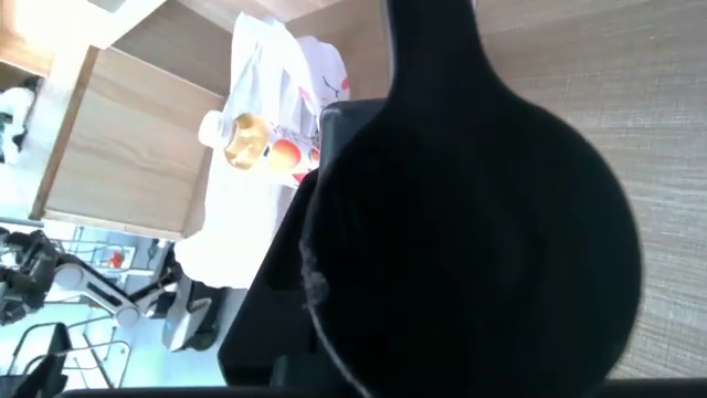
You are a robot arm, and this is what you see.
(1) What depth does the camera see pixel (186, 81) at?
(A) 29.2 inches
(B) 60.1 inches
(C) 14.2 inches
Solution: A
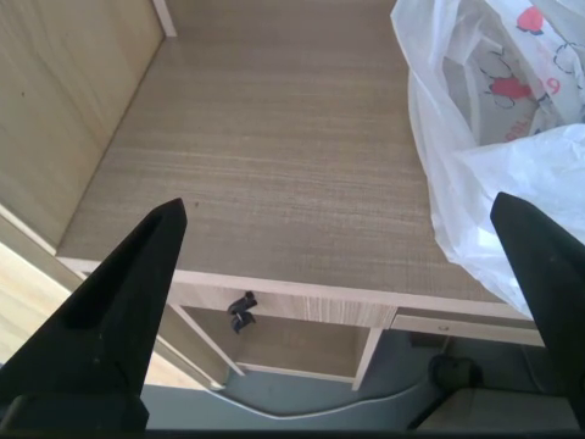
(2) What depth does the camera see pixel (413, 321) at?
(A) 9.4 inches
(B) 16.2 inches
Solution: B
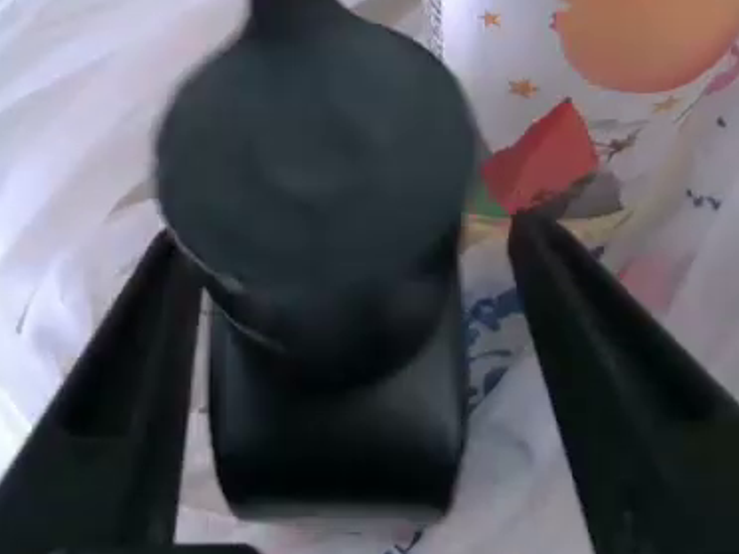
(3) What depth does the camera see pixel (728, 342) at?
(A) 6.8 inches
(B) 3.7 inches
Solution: A
